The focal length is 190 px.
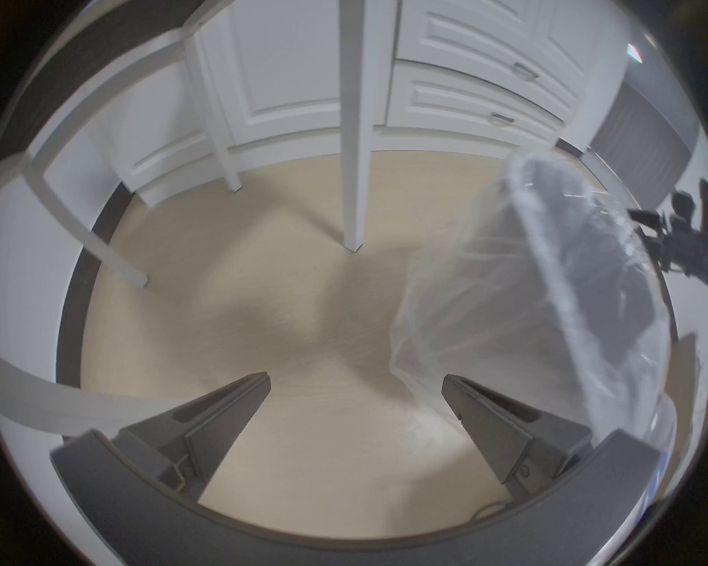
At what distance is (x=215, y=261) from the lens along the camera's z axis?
32.7cm

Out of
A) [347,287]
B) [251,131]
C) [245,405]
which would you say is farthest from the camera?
[251,131]

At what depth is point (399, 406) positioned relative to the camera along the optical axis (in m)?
0.23

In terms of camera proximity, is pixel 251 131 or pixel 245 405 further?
pixel 251 131

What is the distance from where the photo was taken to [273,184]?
16.87 inches

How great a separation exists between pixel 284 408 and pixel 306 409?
0.106ft

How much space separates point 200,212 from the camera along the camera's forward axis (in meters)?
0.39

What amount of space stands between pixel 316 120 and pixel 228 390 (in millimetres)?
555

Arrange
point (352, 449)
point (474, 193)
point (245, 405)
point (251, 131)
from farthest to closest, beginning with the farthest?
point (474, 193)
point (251, 131)
point (352, 449)
point (245, 405)

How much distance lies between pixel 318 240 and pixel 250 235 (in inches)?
5.72

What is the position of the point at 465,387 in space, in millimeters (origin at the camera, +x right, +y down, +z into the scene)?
(50, 47, 71)

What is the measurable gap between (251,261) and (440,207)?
1.368 ft

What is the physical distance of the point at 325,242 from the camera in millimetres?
346

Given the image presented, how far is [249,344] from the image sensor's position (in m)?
0.27

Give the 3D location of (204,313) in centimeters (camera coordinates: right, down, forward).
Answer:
(-26.3, 5.2, 28.3)

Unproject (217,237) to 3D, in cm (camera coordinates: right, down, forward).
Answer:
(-29.4, -10.0, 35.4)

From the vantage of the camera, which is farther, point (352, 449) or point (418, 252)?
point (418, 252)

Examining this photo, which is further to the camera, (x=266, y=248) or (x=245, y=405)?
(x=266, y=248)

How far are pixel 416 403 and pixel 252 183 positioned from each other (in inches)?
23.47

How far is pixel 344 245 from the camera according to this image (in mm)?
338

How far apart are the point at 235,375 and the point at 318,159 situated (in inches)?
21.63

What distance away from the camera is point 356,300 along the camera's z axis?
29.8 centimetres

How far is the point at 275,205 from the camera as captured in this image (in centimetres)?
39.1
